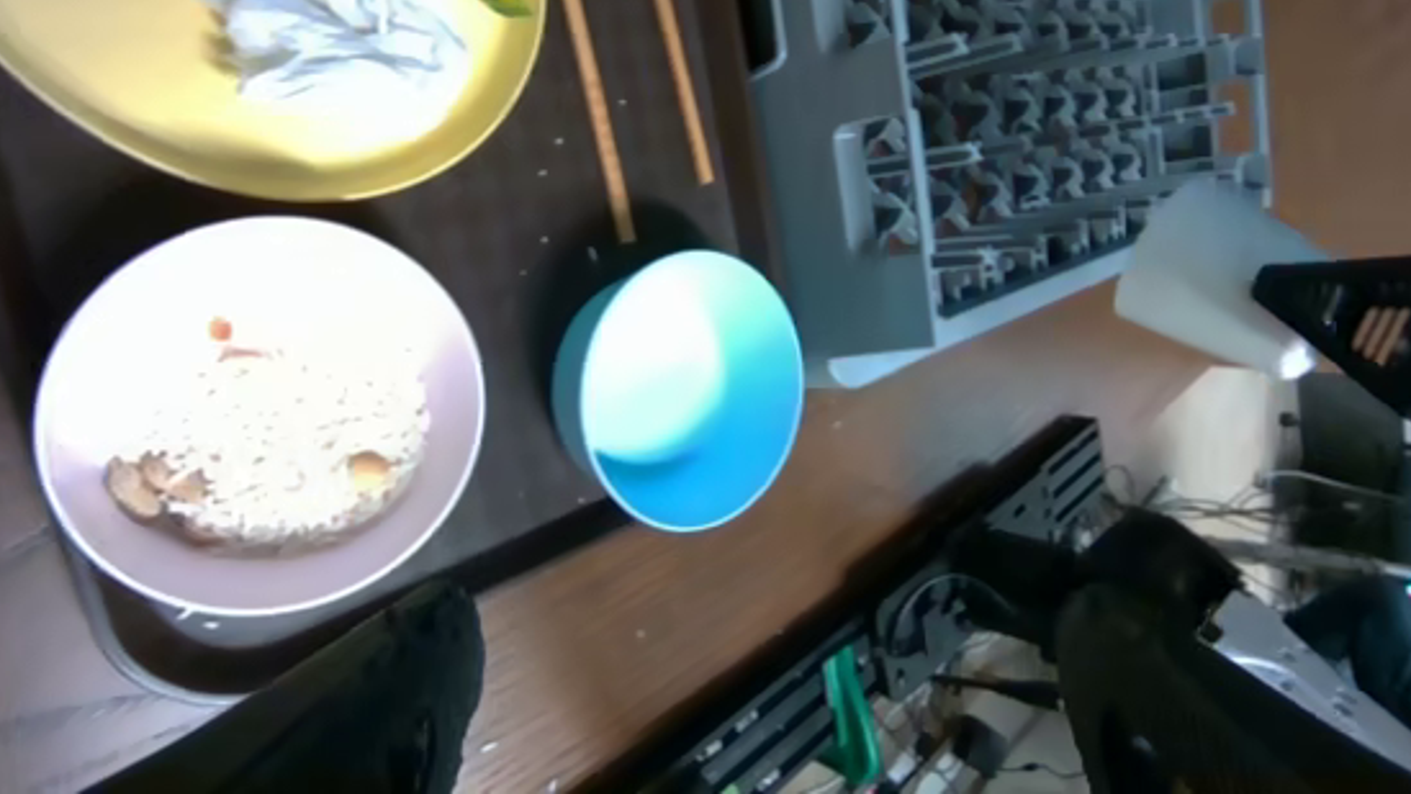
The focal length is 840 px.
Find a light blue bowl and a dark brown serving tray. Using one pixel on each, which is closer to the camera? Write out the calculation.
Light blue bowl: at (677, 394), depth ≈ 40.3 cm
Dark brown serving tray: at (68, 206), depth ≈ 24.9 cm
Comparison: 24.9 < 40.3
Closer: dark brown serving tray
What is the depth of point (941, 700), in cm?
53.5
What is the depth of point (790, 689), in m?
0.448
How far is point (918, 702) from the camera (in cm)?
51.7
